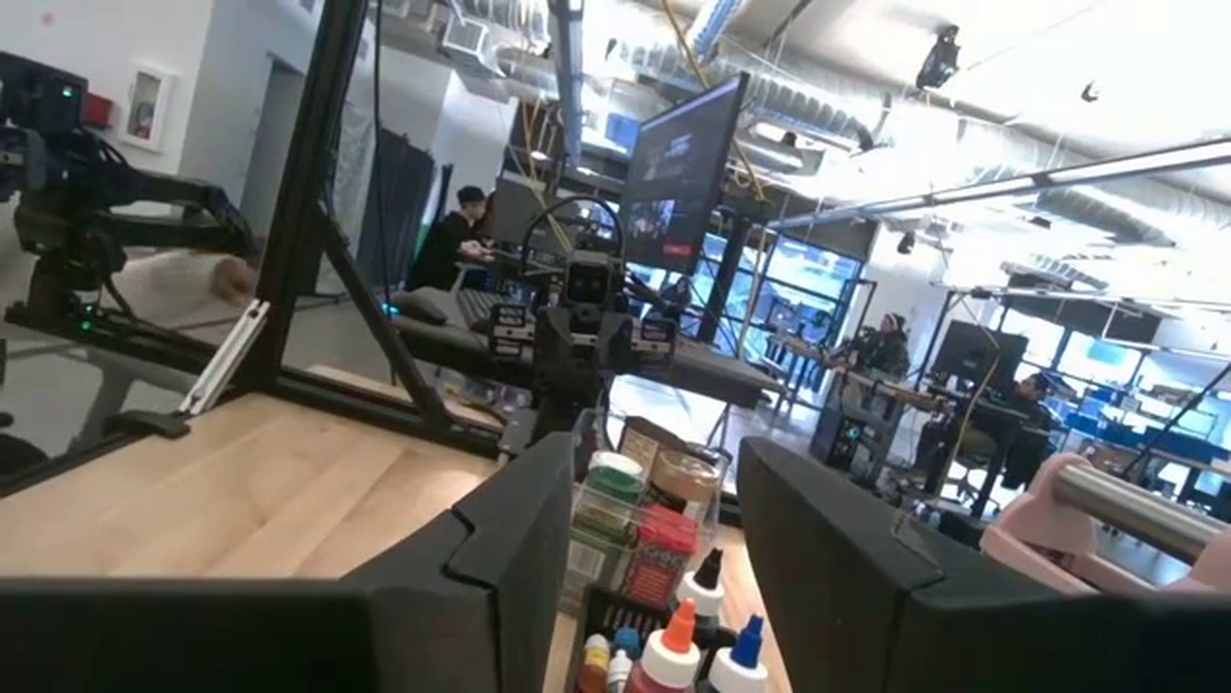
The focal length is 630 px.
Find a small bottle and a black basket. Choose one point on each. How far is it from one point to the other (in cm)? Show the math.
Small bottle: pixel (674, 641), depth ≈ 31.1 cm
Black basket: pixel (608, 613), depth ≈ 43.2 cm
Difference in the image plane ≈ 4.9 cm
Depth difference = 43.2 - 31.1 = 12.1 cm
Total distance = √(difference in the image plane² + depth difference²) = √(4.9² + 12.1²) = 13.1 cm
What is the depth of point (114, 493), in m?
0.458
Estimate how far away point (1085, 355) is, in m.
4.771
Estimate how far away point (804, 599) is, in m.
0.080
